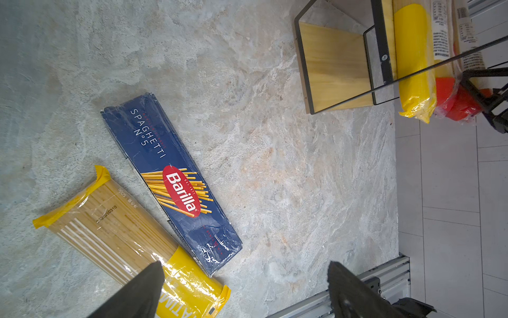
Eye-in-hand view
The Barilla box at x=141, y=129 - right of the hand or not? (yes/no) No
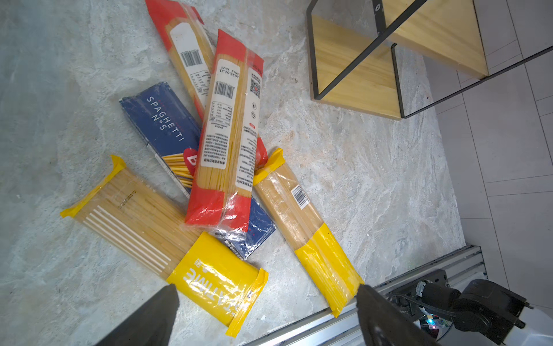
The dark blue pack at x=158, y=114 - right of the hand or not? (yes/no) No
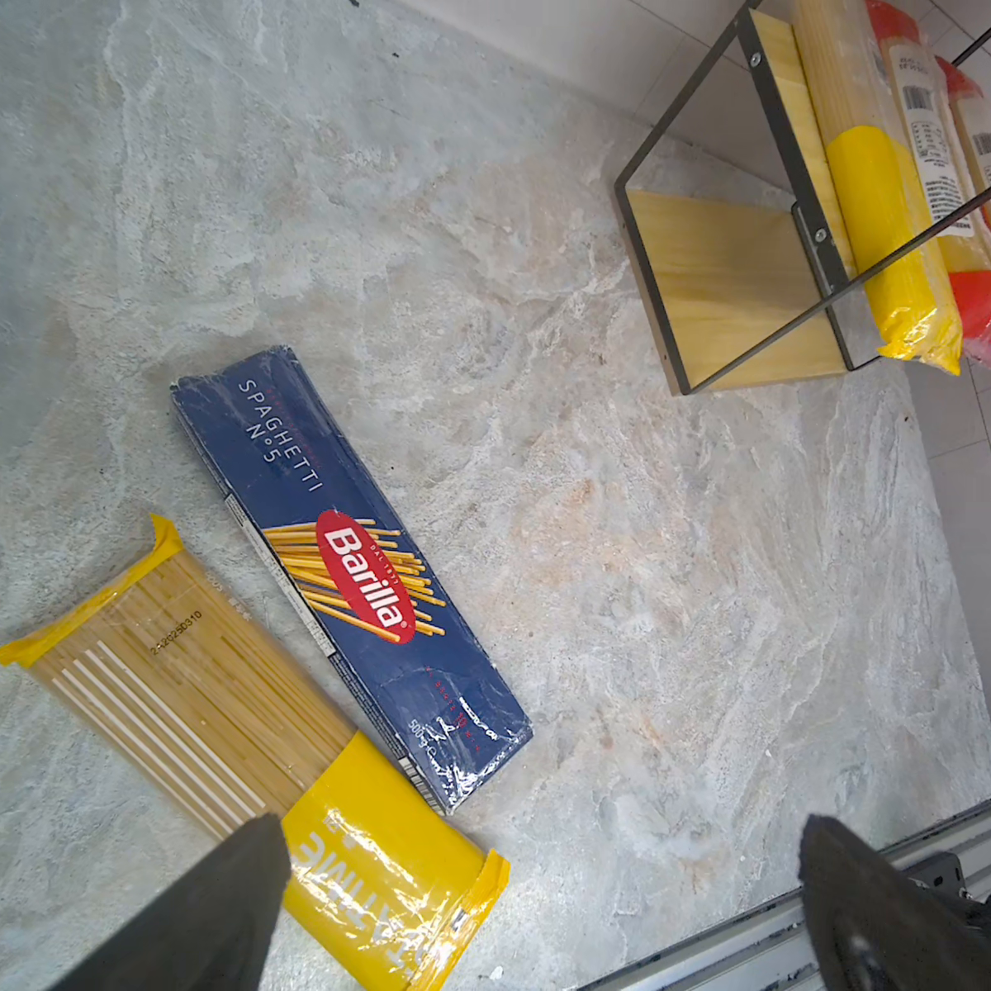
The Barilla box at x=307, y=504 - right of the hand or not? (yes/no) No
